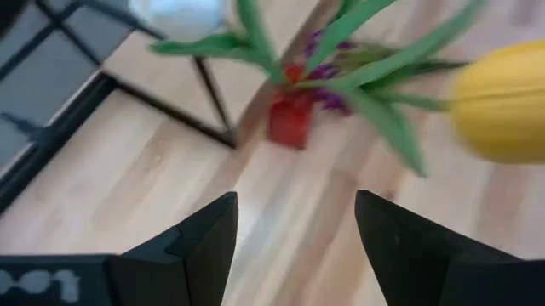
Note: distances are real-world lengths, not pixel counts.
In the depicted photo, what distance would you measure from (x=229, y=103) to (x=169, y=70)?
0.299 ft

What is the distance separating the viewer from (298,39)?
367mm

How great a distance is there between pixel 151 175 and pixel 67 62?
7.49 inches

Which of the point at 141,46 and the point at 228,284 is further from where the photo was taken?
the point at 141,46

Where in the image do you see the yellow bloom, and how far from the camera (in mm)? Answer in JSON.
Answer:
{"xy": [502, 101], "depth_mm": 72}

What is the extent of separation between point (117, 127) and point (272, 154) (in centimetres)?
20.9

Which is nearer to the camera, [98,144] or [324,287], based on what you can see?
[324,287]

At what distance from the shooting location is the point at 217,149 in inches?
13.79

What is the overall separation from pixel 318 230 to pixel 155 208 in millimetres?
193

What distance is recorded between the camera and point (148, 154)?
35.0cm

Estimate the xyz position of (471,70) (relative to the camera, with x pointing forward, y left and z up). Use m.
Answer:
(0.079, -0.057, 0.025)

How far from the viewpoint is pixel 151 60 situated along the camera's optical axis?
0.344m

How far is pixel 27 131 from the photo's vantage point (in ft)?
1.078

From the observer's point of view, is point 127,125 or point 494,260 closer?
point 494,260

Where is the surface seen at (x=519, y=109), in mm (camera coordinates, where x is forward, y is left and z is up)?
(69, -62, 12)

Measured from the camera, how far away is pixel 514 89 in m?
0.070

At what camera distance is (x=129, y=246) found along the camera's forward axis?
12.22 inches

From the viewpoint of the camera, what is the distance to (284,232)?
0.313m
